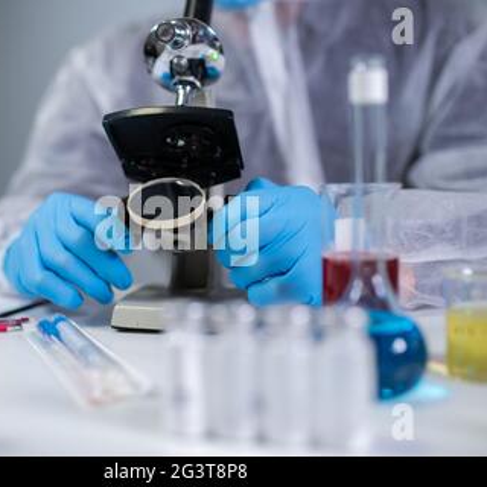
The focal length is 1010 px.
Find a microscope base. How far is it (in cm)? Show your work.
Position in the image: (154, 306)
Edges: (111, 318), (238, 291)
Span in pixels = √((238 − 111)² + (318 − 291)²) = 130 px
Actual span ≈ 10.5 cm
Distance from the camera = focal length × actual span ÷ span in pixels = 1010 × 10.5 ÷ 130 = 81.6 cm
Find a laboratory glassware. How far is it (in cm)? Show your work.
Position in the image: (373, 236)
Edges: (358, 57), (391, 394)
Span in pixels = √((391 − 358)² + (394 − 57)²) = 339 px
Actual span ≈ 21.5 cm
Distance from the camera = focal length × actual span ÷ span in pixels = 1010 × 21.5 ÷ 339 = 64.1 cm
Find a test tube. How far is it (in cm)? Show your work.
Position in the image: (343, 379)
Edges: (343, 451), (344, 308)
Span in pixels = √((344 − 343)² + (451 − 308)²) = 143 px
Actual span ≈ 8.0 cm
Distance from the camera = focal length × actual span ÷ span in pixels = 1010 × 8.0 ÷ 143 = 56.5 cm
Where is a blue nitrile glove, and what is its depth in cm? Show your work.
Position in the image: (67, 253)
Edges: (3, 259), (128, 248)
Span in pixels = √((128 − 3)² + (259 − 248)²) = 125 px
Actual span ≈ 11.2 cm
Distance from the camera = focal length × actual span ÷ span in pixels = 1010 × 11.2 ÷ 125 = 90.5 cm
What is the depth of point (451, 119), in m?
1.174
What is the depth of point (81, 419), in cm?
61.7
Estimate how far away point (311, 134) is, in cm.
122.0
